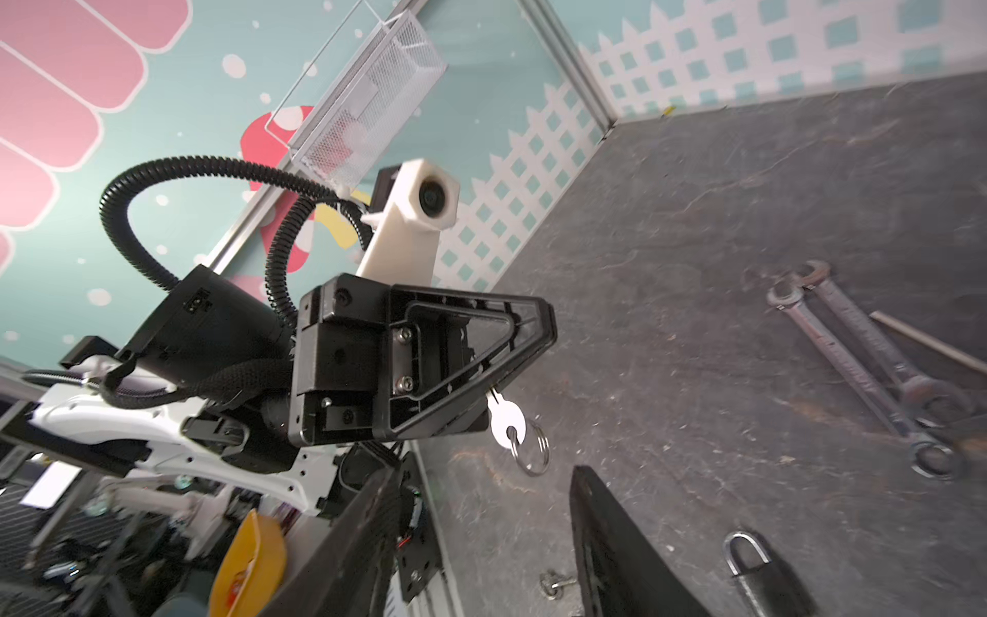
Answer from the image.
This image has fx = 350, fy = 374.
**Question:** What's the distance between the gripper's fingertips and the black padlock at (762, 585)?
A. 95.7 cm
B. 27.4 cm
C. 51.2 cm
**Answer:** B

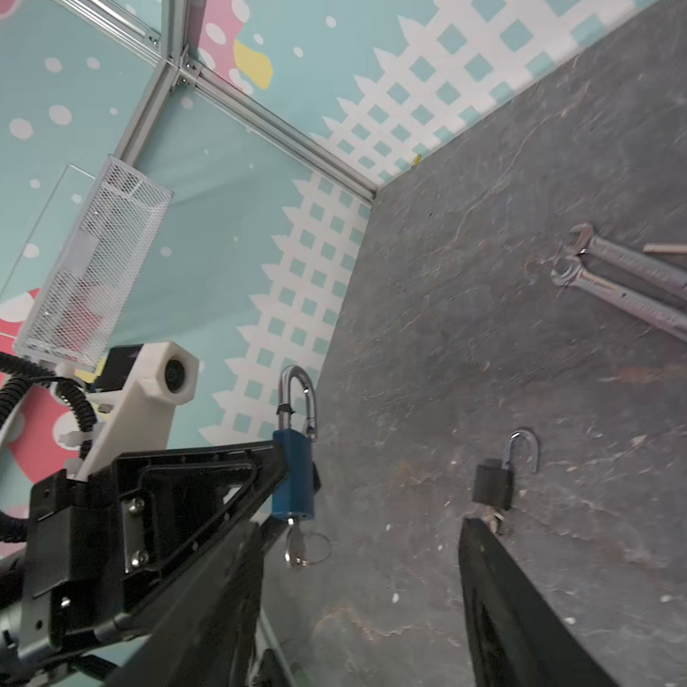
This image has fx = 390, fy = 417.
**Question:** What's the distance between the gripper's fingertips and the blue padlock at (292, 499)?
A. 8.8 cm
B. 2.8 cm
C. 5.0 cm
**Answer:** A

